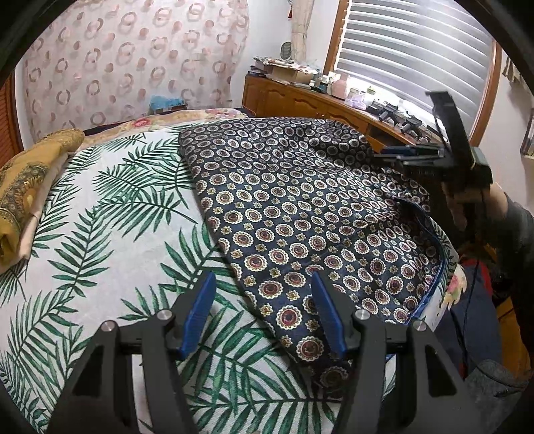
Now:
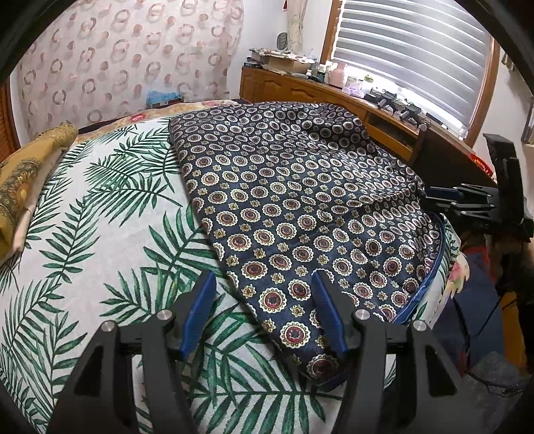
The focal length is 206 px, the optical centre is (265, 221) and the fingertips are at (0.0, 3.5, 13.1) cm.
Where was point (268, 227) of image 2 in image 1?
[282, 246]
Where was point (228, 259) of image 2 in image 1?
[245, 279]
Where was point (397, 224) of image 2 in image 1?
[399, 244]
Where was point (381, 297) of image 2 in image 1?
[385, 313]
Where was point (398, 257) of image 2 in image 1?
[400, 277]
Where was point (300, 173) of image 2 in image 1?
[309, 193]
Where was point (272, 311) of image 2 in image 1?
[288, 328]
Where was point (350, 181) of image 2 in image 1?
[356, 200]
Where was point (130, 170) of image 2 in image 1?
[141, 182]
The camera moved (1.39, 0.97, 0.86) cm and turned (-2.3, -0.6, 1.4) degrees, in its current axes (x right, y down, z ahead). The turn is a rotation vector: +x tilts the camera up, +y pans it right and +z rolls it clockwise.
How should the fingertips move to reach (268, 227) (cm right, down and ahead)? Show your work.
In image 1: (282, 246)
Lens distortion: small
Corrected for the turn = (282, 246) rotated by (2.3, 0.6, -1.4) degrees = (285, 237)
Shift in x = 285 - 268 = 17 px
Pixels from centre = 285 - 265 = 20 px
Depth = (focal length × move right - pixels from centre × move ahead) / shift = (206 × 1.39 - 20 × 0.86) / 17 = (286.34 - 17.2) / 17 = 269.14 / 17 = 15.8 cm
Right of the camera = (x - centre x) × depth / focal length = (268 - 265) × 15.8 / 206 = 0.2 cm
Down from the camera = (y - centre y) × depth / focal length = (227 - 221) × 15.8 / 206 = 0.5 cm
From the fingertips = (right, down, depth) - fingertips = (0.2, 0.5, 15.8) - (0.0, 3.5, 13.1) = (0.2, -3.0, 2.7) cm
Would closing now pinch that exact spot? no
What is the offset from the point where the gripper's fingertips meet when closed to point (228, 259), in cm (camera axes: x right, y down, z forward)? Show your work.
In image 1: (245, 279)
Lens distortion: small
Corrected for the turn = (245, 279) rotated by (2.3, 0.6, -1.4) degrees = (249, 271)
Shift in x = 249 - 228 = 21 px
Pixels from centre = 249 - 265 = -16 px
Depth = (focal length × move right - pixels from centre × move ahead) / shift = (206 × 1.39 - (-16) × 0.86) / 21 = (286.34 - (-13.76)) / 21 = 300.1 / 21 = 14.3 cm
Right of the camera = (x - centre x) × depth / focal length = (228 - 265) × 14.3 / 206 = -2.6 cm
Down from the camera = (y - centre y) × depth / focal length = (259 - 221) × 14.3 / 206 = 2.6 cm
From the fingertips = (right, down, depth) - fingertips = (-2.6, 2.6, 14.3) - (0.0, 3.5, 13.1) = (-2.6, -0.9, 1.2) cm
Would closing now pinch that exact spot? maybe
